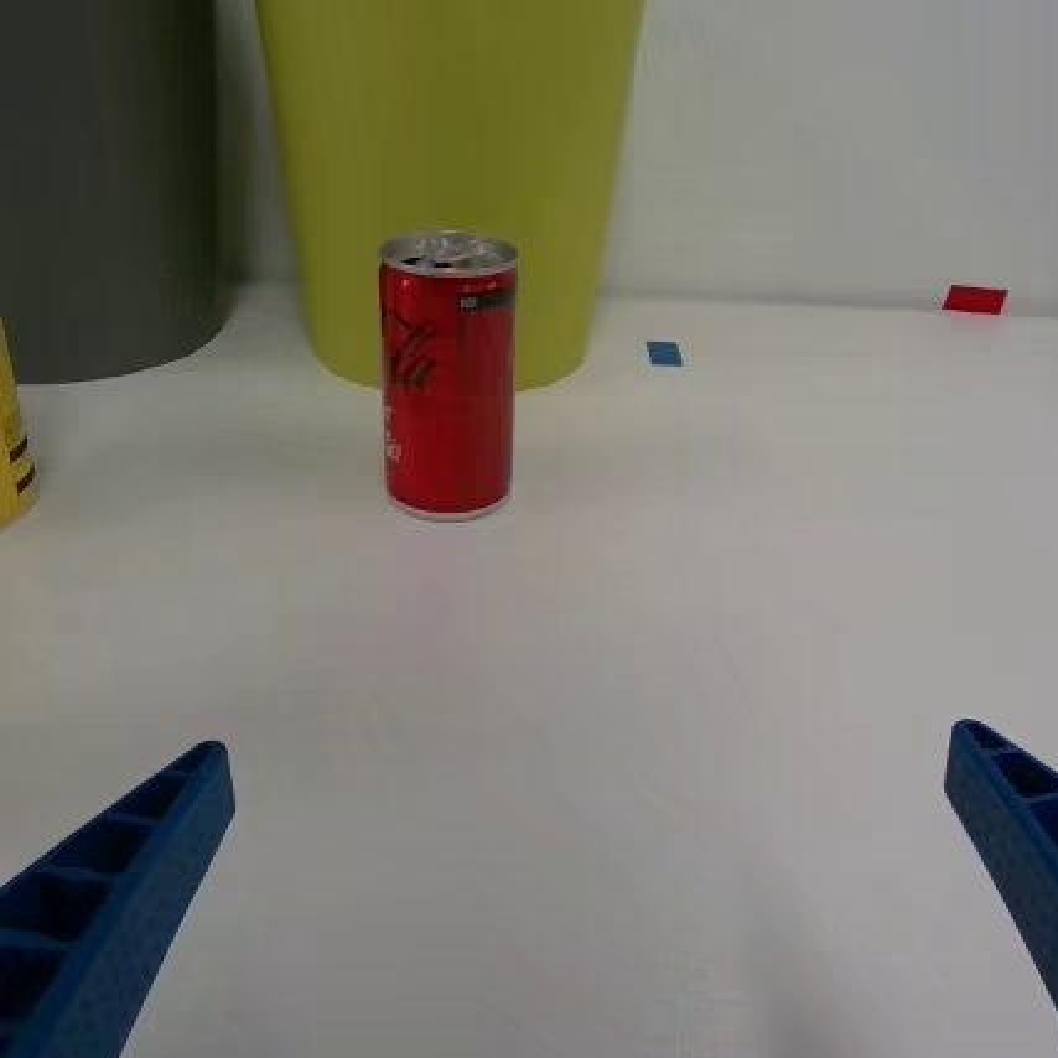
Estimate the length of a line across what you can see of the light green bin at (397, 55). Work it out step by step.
Actual span ≈ 16.3 cm
Edge pixels: (279, 123), (617, 149)
Span in the image = √((617 - 279)² + (149 - 123)²) = 339 px
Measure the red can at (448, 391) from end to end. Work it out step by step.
Actual span ≈ 11.4 cm
Edge pixels: (448, 231), (448, 519)
Span in the image = 519 - 231 = 288 px
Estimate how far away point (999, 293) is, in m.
0.692
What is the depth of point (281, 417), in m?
0.469
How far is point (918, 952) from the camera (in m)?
0.238
